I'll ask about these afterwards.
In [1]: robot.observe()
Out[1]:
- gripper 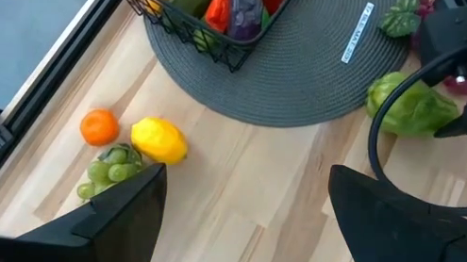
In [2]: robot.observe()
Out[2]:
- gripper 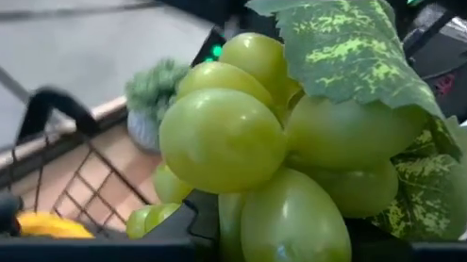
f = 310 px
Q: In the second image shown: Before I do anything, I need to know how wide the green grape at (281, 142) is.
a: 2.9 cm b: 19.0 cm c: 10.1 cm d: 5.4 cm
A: a: 2.9 cm
